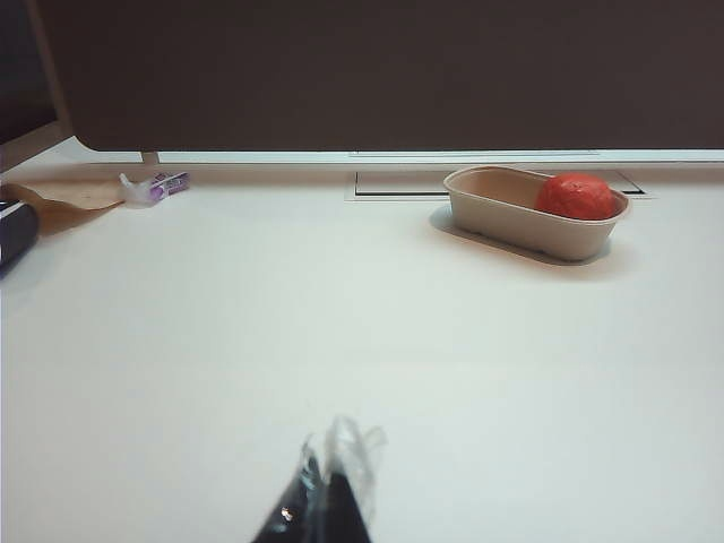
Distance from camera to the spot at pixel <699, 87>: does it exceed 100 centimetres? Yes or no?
No

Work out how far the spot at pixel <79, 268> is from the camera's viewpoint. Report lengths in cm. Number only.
49.2

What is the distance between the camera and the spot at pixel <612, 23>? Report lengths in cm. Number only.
65.9

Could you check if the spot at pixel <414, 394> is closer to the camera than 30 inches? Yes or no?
Yes

